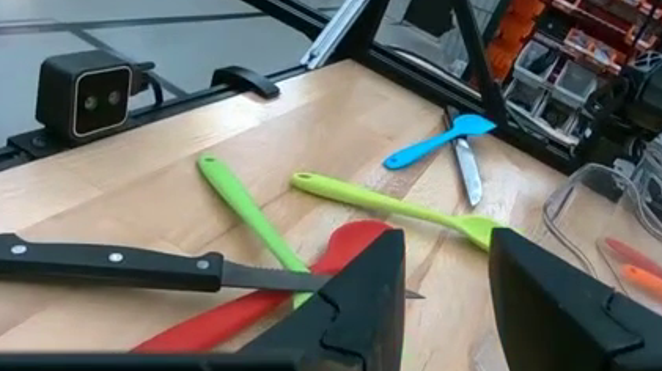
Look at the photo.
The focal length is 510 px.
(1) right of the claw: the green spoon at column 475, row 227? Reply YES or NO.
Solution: YES
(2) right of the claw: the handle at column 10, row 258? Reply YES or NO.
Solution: NO
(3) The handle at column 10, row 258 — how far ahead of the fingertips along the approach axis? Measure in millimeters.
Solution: The handle at column 10, row 258 is 94 millimeters ahead.
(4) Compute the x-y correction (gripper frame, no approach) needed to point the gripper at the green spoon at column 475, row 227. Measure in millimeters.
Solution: The gripper should go 55 millimeters right and 141 millimeters down.
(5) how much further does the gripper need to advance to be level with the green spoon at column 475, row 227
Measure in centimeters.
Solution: The green spoon at column 475, row 227 is 27.5 centimeters ahead.
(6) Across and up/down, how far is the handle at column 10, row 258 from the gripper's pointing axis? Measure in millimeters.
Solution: In the end effector's frame, pointing the fingers straight at the handle at column 10, row 258 calls for a shift of 180 millimeters left and 61 millimeters down.
